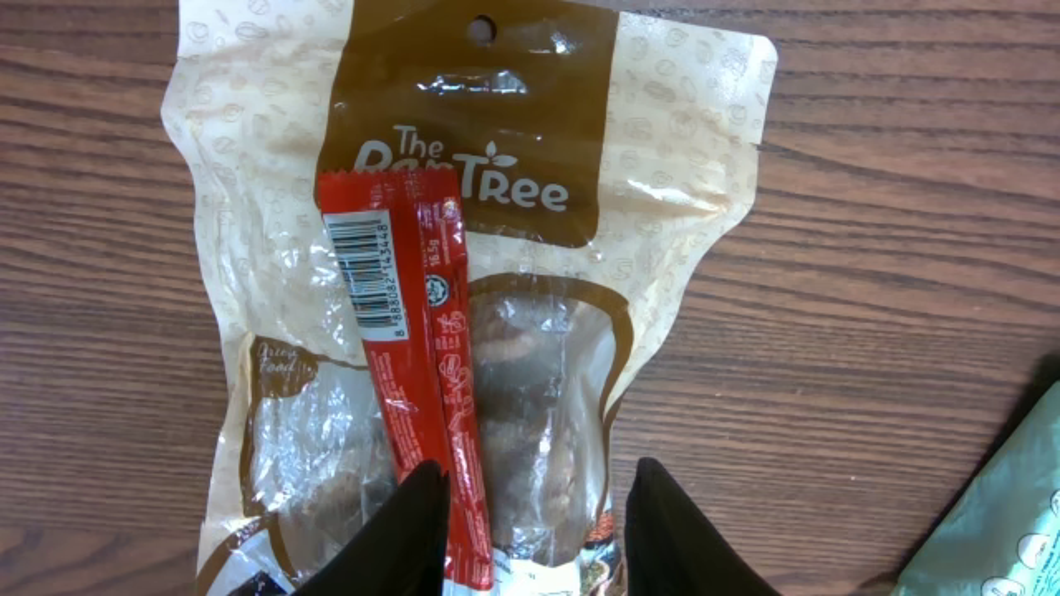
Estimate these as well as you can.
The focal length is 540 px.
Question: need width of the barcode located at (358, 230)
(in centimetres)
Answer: 1.4 centimetres

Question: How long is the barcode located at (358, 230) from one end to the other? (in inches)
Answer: 1.3 inches

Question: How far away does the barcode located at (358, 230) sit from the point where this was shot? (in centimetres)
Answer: 12.8 centimetres

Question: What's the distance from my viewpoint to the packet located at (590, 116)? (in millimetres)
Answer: 141 millimetres

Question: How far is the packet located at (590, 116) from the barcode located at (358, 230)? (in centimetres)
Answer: 6.6 centimetres

